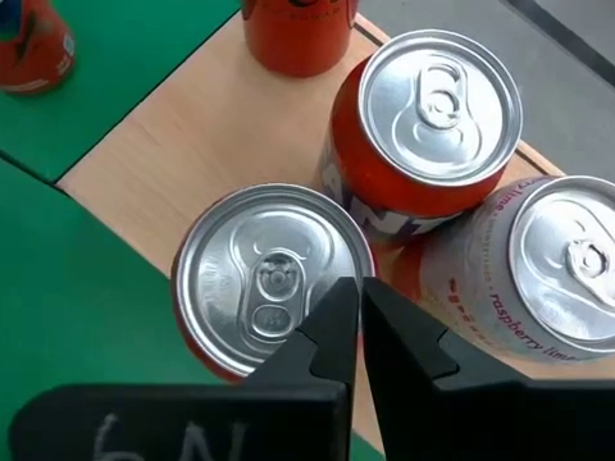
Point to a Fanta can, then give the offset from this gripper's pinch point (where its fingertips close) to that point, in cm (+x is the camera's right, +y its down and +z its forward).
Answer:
(14, 46), offset (-18.5, -12.5, 13.9)

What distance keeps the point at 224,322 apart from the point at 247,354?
0.034 feet

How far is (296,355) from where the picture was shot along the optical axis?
0.065m

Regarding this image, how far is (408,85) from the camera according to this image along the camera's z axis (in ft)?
0.424

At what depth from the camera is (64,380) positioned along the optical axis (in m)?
0.260

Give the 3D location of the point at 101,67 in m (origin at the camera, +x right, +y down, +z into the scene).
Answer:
(-0.145, -0.115, 0.299)

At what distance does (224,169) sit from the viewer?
24.6cm

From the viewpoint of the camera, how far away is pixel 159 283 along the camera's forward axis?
0.275 metres

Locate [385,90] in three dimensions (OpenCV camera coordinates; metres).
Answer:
(0.024, -0.044, 0.129)

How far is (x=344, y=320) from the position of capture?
78 millimetres

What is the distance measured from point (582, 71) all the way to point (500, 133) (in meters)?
1.509

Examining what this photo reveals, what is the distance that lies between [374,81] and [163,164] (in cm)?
15.5

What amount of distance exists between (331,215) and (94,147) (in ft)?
0.604

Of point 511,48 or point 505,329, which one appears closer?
point 505,329

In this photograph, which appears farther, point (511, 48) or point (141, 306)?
point (511, 48)

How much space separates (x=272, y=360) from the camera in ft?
0.212

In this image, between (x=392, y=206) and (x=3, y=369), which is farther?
(x=3, y=369)

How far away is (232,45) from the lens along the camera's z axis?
0.261 m
